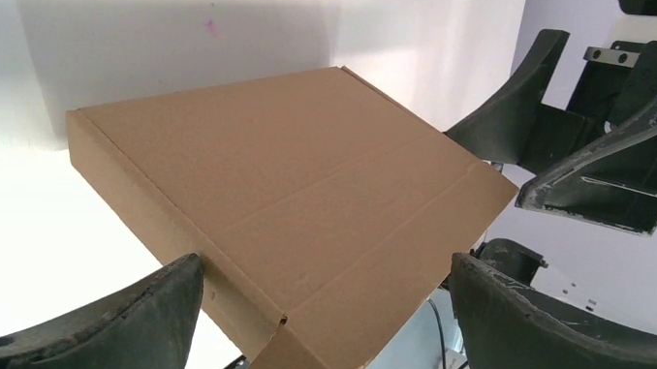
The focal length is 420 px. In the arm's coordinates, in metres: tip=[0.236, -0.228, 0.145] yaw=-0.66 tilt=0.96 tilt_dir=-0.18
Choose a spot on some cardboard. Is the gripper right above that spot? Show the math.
Cardboard: at (281, 175)
Going straight down, the gripper lands at: (303, 250)
Error right in the image ≈ 0.025 m (as if seen from straight overhead; perspective puts the point's pixel left of the landing spot)
Error up in the image ≈ 0.013 m
Image right, in the arm's axes = (cos(yaw), sin(yaw)) = (cos(-0.66), sin(-0.66)) = (0.790, -0.613)
Image up, in the arm's axes = (-sin(yaw), cos(yaw)) = (0.613, 0.790)
Move = error right × image right + error up × image up = 0.025 × (0.790, -0.613) + 0.013 × (0.613, 0.790) = (0.028, -0.005) m
Target = tip + move = (0.236, -0.228) + (0.028, -0.005) = (0.264, -0.233) m
Length of the move = √(0.028² + (-0.005)²) = 0.028 m
Lined up (within 0.02 m)? 0.028 ≥ 0.02, so no
